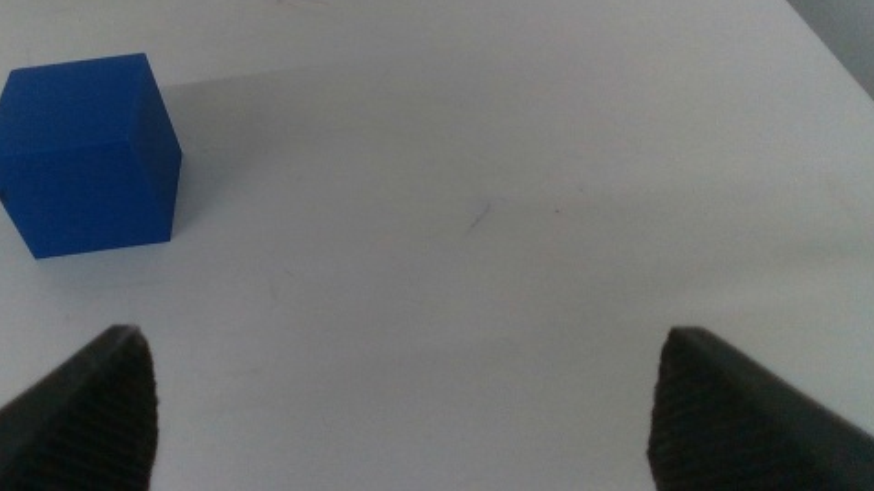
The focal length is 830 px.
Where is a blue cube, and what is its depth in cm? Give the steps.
Position in the image: (79, 158)
Edge pixels: (66, 62), (91, 250)
Size in the image = sqrt((91 - 66)^2 + (250 - 62)^2) = 190 px
Actual size ≈ 6.9 cm
Depth = focal length * actual size / size in the image = 830 * 6.9 / 190 = 30.1 cm
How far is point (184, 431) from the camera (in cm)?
24.9
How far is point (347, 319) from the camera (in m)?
0.273
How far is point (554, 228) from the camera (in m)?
0.294
